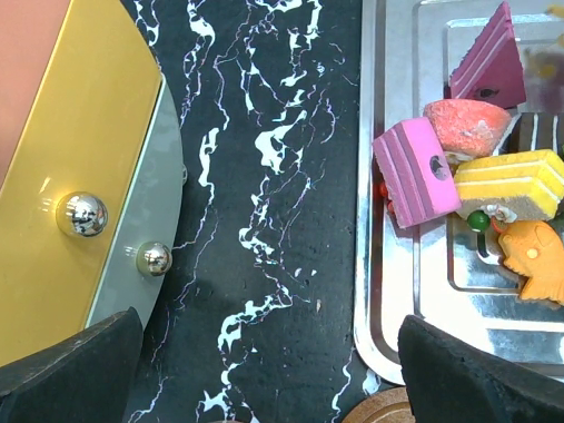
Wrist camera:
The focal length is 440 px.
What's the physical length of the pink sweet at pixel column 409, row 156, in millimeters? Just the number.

64

